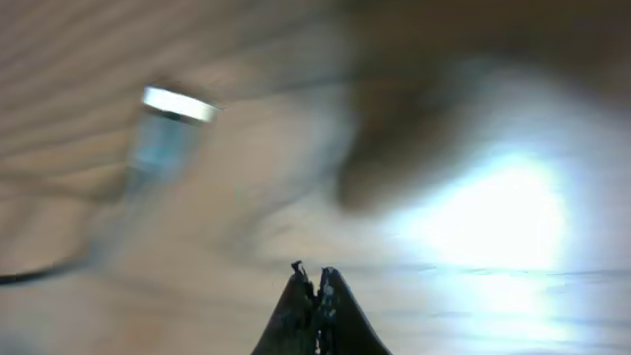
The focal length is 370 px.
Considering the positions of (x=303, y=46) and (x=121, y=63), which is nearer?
(x=303, y=46)

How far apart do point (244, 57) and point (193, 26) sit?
15 mm

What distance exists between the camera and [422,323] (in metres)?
0.125

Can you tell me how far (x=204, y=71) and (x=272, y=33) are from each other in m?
0.024

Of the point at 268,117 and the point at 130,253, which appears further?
the point at 130,253

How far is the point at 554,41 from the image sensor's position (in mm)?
70

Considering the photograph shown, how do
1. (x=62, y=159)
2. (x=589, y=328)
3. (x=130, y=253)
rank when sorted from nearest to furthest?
1. (x=589, y=328)
2. (x=62, y=159)
3. (x=130, y=253)

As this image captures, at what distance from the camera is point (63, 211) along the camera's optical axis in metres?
0.163

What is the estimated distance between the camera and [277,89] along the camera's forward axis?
9.5 centimetres

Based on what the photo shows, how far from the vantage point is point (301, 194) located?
112 millimetres

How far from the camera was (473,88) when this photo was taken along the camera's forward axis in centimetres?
7.9

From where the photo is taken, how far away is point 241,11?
0.086 m

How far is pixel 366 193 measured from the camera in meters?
0.104

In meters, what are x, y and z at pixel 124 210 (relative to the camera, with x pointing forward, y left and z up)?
(0.147, 0.077, -0.013)

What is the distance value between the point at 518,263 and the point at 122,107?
12.5cm

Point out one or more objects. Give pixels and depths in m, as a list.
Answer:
- blurred plug (175, 110): 0.109 m

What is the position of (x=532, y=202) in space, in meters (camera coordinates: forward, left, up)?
(0.089, -0.051, -0.006)
